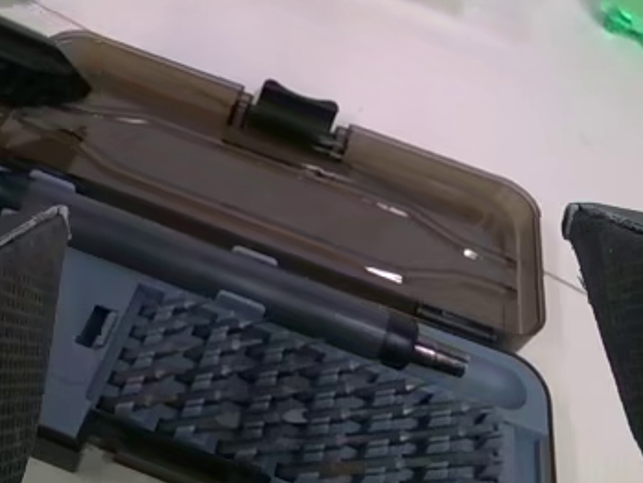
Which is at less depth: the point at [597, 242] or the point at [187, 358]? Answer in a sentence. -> The point at [597, 242] sits closer.
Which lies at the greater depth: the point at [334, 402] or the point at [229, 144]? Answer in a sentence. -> It would be the point at [229, 144].
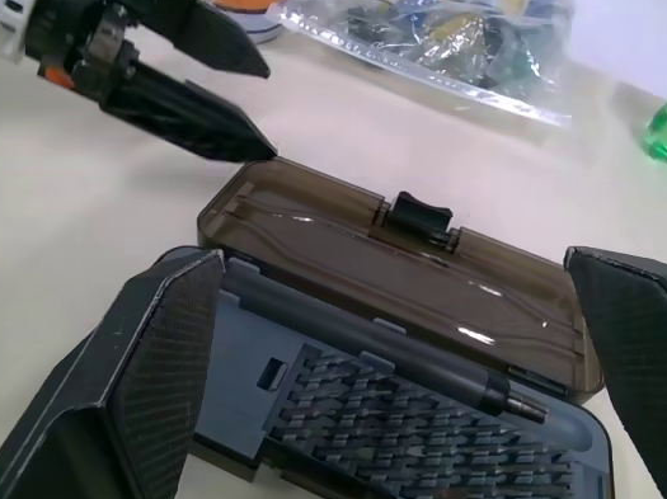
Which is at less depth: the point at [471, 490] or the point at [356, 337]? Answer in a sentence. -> The point at [471, 490] sits closer.
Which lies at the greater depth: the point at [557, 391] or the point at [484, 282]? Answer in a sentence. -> It would be the point at [484, 282].
